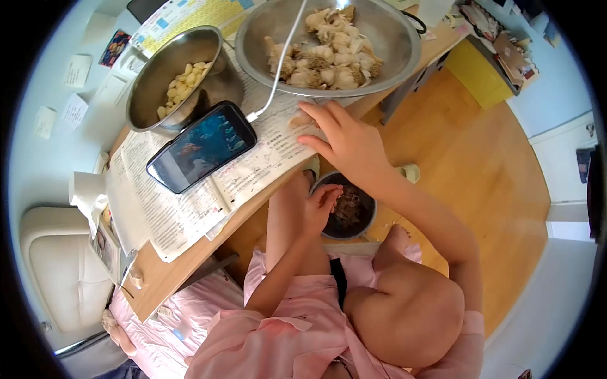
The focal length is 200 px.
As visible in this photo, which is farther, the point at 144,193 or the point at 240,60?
the point at 144,193

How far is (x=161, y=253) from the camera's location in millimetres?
276

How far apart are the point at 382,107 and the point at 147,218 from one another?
1126mm

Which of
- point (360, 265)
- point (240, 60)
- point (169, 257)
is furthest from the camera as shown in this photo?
point (360, 265)

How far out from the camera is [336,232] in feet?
2.66

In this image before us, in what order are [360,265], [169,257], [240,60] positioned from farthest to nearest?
[360,265], [169,257], [240,60]

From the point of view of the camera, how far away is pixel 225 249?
3.226ft

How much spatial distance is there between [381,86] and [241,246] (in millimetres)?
1093

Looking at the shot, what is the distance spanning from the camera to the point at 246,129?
23.4 centimetres

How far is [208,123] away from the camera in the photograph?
0.21 meters

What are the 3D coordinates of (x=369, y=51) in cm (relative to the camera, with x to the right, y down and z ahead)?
(10.3, -23.2, 24.6)

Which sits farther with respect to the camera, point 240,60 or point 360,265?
point 360,265

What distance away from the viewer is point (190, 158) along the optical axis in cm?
23.0

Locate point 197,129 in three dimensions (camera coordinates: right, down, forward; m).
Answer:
(-0.136, -0.079, 0.206)

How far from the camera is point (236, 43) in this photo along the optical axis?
0.21 metres

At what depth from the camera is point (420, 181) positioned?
924 mm

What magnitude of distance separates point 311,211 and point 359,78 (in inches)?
11.42

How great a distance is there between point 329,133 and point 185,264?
336 millimetres

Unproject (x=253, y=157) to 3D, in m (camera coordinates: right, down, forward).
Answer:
(-0.074, -0.049, 0.263)

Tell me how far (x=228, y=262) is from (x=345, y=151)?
3.066 ft

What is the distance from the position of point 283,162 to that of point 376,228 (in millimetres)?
814

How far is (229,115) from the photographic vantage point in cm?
21.0
